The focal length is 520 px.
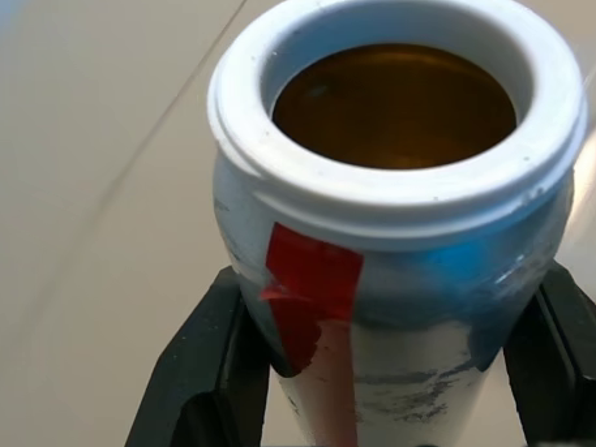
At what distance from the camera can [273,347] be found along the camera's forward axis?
0.092m

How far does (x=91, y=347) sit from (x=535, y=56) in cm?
32.8

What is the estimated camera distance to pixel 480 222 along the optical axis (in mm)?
58

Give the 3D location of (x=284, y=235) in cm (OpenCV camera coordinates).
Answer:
(-0.2, 0.2, 6.6)

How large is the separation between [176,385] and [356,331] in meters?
0.030

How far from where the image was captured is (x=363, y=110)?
89 millimetres

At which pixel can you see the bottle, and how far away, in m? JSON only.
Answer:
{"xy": [397, 256], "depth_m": 0.062}

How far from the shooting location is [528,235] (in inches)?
2.52

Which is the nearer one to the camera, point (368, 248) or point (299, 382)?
point (368, 248)

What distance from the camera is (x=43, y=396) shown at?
0.335 m

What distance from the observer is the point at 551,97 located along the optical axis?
6.4 centimetres

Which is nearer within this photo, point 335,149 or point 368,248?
point 368,248

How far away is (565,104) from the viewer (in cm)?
6.3

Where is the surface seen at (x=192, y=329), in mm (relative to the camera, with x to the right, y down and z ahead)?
(-18, 19, 91)

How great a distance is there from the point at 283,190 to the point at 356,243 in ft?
0.035

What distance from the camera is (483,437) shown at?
19.2 cm
